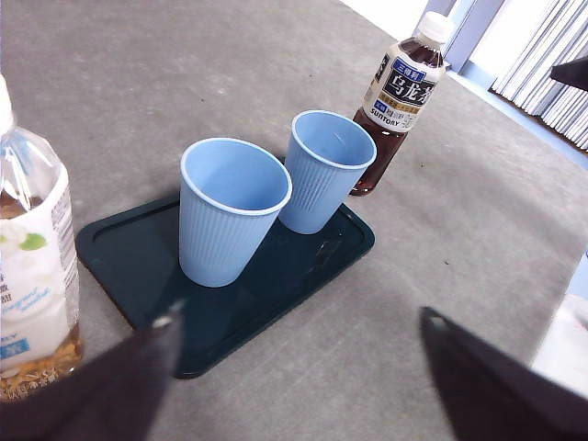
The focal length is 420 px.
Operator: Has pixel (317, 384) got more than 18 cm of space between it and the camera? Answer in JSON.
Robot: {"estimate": true}
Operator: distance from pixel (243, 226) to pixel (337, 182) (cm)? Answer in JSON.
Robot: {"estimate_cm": 12.1}
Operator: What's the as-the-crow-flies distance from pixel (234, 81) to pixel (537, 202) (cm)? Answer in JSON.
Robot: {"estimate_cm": 51.7}
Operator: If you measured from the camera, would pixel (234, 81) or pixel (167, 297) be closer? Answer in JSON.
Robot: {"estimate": "pixel (167, 297)"}
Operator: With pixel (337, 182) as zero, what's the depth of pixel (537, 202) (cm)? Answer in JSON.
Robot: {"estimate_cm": 28.9}
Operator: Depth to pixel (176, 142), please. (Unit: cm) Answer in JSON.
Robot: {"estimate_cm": 49.4}
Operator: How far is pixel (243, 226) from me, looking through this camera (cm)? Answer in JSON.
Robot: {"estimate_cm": 30.3}
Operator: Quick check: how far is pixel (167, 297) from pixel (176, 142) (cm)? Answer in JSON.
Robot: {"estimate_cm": 21.5}
